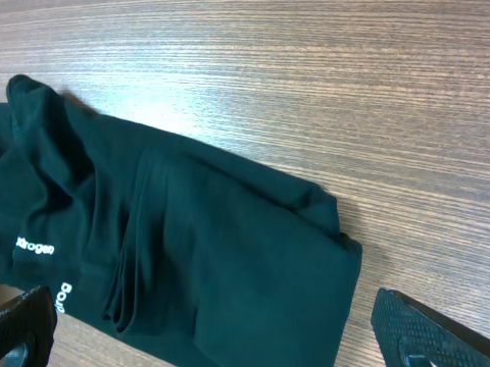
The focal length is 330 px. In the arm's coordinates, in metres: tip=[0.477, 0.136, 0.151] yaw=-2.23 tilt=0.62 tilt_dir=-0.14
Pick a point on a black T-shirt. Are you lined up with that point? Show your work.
Black T-shirt: at (204, 265)
Going straight down, the gripper lands at: (292, 252)
Error right in the image ≈ -0.066 m
Error up in the image ≈ -0.013 m
Image right, in the arm's axes = (cos(yaw), sin(yaw)) = (cos(-2.23), sin(-2.23)) = (-0.612, -0.790)
Image up, in the arm's axes = (-sin(yaw), cos(yaw)) = (0.790, -0.612)
Move = error right × image right + error up × image up = -0.066 × (-0.612, -0.790) + (-0.013) × (0.790, -0.612) = (0.030, 0.060) m
Target = tip + move = (0.477, 0.136) + (0.030, 0.060) = (0.507, 0.196) m
Distance to move = √(0.030² + 0.060²) = 0.067 m
Lined up (within 0.02 m)? 0.067 ≥ 0.02, so no
